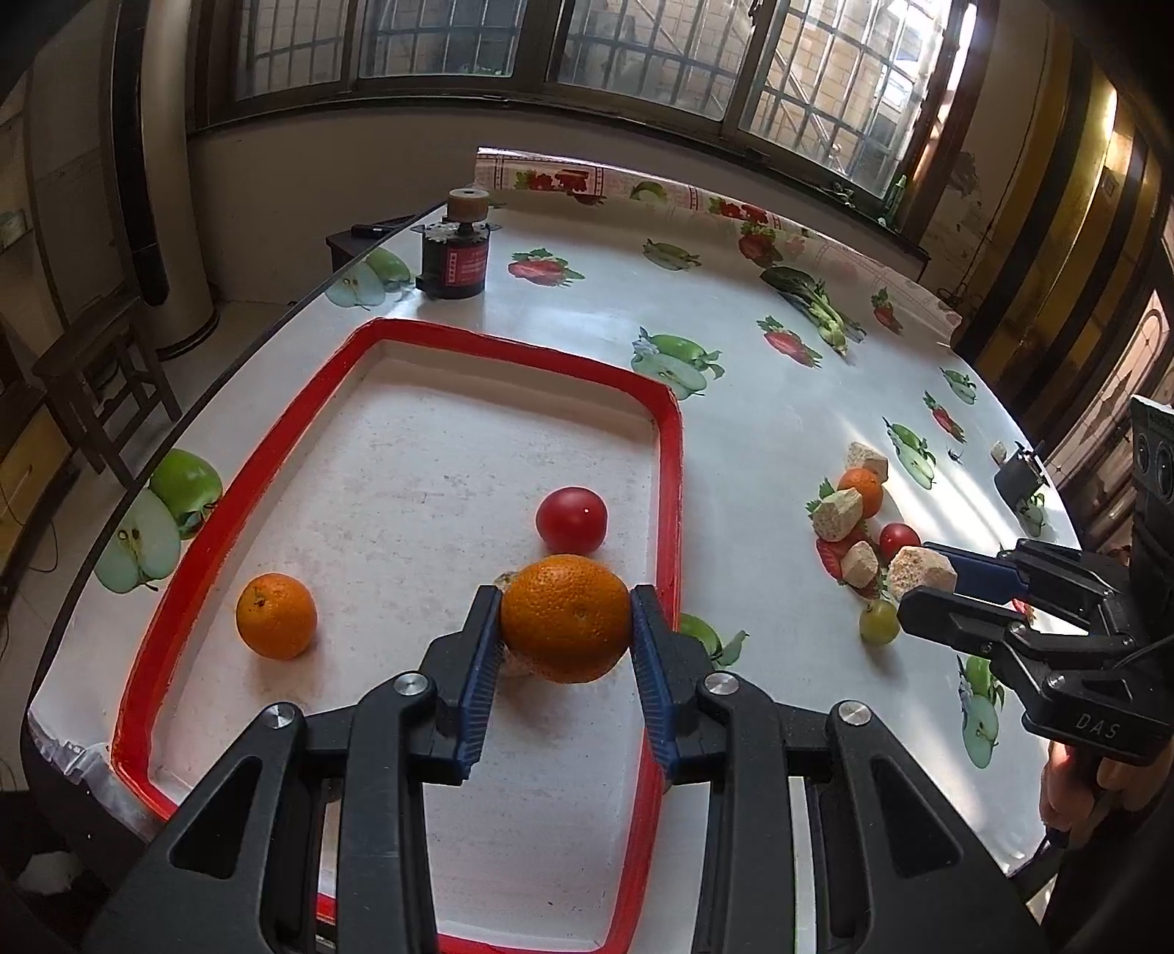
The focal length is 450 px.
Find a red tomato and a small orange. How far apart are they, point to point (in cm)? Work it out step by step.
Red tomato: at (572, 518), depth ≈ 20.0 cm
Small orange: at (564, 610), depth ≈ 10.5 cm
Gap across the image ≈ 1.5 cm
Depth gap = 20.0 - 10.5 = 9.5 cm
Straight-line distance = √(gap across the image² + depth gap²) = √(1.5² + 9.5²) = 9.6 cm
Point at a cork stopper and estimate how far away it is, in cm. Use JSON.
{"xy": [467, 203], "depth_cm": 29.8}
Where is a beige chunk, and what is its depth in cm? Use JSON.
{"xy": [837, 511], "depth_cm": 24.0}
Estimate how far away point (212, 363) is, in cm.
131.1
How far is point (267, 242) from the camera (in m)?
1.342
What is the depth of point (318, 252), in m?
1.390
